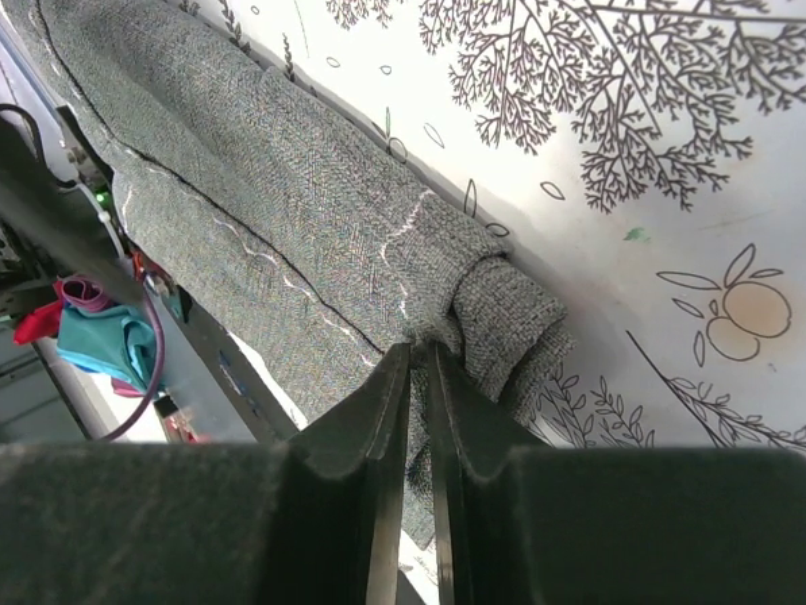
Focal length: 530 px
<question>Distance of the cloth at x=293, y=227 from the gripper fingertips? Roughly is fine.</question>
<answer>The gap is 62 millimeters.</answer>
